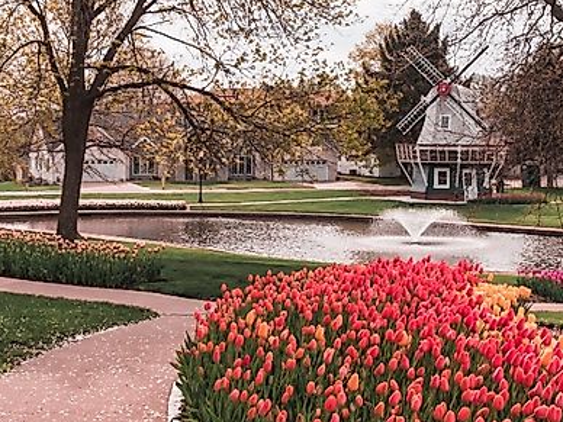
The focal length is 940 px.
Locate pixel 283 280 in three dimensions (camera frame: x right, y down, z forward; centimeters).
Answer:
(2, 60, 812)

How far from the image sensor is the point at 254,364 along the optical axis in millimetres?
5636

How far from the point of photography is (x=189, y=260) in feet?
60.9

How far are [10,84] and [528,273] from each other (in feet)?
34.9

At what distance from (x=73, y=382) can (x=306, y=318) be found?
2.32 meters

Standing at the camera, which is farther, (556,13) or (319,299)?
(556,13)

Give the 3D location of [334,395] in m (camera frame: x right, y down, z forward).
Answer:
(0.26, 0.90, 4.65)

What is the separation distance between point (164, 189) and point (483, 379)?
53.5m

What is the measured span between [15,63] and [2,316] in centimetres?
992

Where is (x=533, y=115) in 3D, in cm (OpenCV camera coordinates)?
(443, -169, 1658)

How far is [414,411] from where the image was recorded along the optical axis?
4448 mm

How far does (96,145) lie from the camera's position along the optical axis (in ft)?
70.2

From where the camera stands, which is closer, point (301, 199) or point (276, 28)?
point (276, 28)

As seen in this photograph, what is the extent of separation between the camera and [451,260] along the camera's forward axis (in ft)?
77.5

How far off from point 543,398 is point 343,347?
6.50 feet

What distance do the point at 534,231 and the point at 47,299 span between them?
24074 mm

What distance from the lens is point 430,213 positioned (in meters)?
41.6

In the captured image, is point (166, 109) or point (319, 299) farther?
point (166, 109)

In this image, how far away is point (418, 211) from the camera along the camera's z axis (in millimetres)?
43703

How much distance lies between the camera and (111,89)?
18418 mm

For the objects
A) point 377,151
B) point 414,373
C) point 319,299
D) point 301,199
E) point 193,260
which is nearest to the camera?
point 414,373

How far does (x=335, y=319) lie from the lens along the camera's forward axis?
6.43m

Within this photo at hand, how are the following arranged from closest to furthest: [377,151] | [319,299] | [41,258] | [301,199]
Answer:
[319,299], [41,258], [301,199], [377,151]
